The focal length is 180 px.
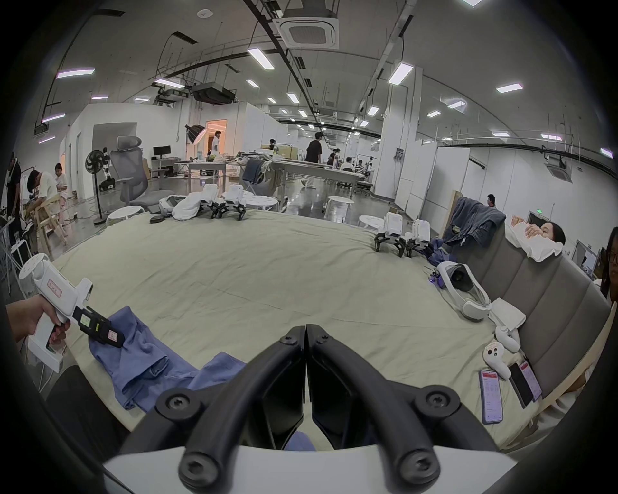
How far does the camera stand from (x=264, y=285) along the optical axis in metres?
0.50

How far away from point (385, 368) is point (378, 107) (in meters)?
7.57

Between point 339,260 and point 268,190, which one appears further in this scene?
point 268,190

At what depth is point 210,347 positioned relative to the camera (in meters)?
0.29

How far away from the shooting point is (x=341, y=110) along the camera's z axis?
6224mm

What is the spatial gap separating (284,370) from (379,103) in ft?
25.62

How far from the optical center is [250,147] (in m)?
6.15

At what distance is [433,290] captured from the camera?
574mm

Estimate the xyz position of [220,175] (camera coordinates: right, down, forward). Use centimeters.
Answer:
(-297.2, -239.6, 535.1)

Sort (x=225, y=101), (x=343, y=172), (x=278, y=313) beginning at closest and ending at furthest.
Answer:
(x=278, y=313) → (x=343, y=172) → (x=225, y=101)

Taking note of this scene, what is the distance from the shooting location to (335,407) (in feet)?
0.20

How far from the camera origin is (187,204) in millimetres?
858

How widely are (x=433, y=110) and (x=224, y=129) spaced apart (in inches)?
323.72

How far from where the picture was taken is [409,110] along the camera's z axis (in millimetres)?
4244

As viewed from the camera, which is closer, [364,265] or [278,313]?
[278,313]

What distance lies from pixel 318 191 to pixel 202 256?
5005 mm

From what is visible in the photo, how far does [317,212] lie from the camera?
329.8 centimetres

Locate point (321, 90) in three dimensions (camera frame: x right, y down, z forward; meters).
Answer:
(0.501, -6.339, 5.613)

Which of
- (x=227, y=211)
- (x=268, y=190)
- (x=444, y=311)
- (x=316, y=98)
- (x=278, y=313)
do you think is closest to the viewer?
(x=278, y=313)

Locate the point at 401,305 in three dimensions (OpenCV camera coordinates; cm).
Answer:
(28.0, 17.5, 49.2)

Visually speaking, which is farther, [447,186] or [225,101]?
[225,101]

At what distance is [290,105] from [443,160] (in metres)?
6.32

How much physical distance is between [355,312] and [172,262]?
59.6 cm
